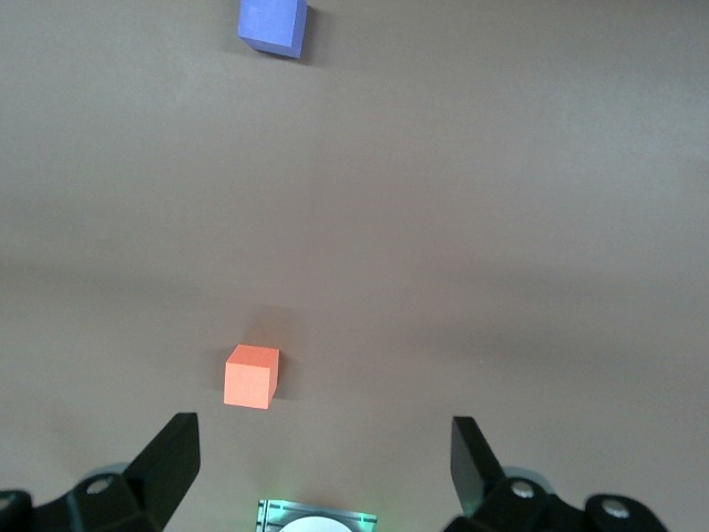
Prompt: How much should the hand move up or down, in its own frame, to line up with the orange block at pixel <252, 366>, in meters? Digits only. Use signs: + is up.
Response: -0.118

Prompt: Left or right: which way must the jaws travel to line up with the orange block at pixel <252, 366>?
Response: left

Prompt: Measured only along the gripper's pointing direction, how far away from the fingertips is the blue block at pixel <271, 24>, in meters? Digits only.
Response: 0.329

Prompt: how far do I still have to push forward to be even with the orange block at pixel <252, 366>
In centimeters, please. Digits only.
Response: 39.7

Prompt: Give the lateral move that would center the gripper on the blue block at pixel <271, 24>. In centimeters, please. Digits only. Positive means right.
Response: -7.8

